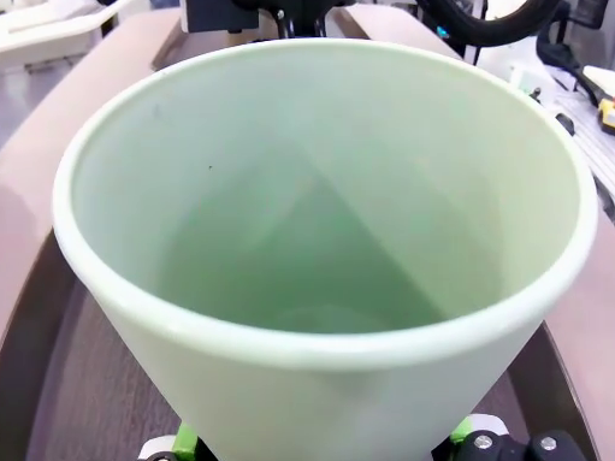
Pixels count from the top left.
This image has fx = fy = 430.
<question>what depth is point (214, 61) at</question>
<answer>It's 108 millimetres away.</answer>
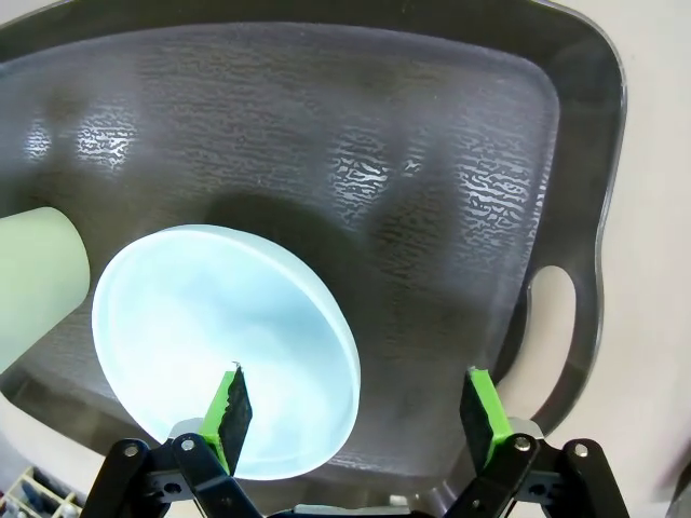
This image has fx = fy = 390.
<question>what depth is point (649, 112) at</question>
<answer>It's 113 millimetres away.</answer>
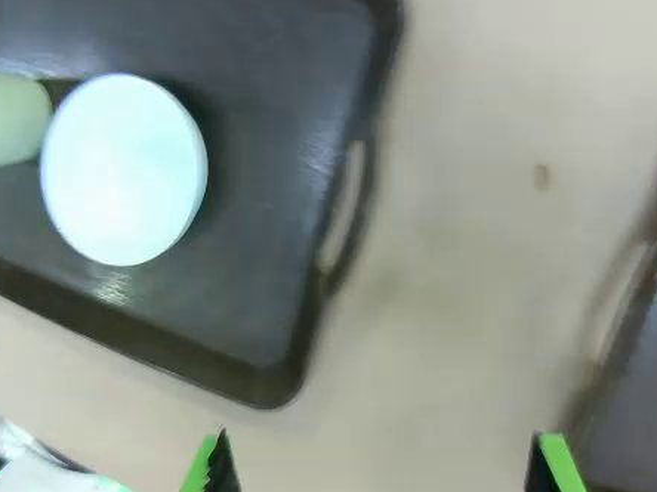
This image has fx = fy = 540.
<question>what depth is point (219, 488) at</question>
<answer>It's 112 millimetres away.</answer>
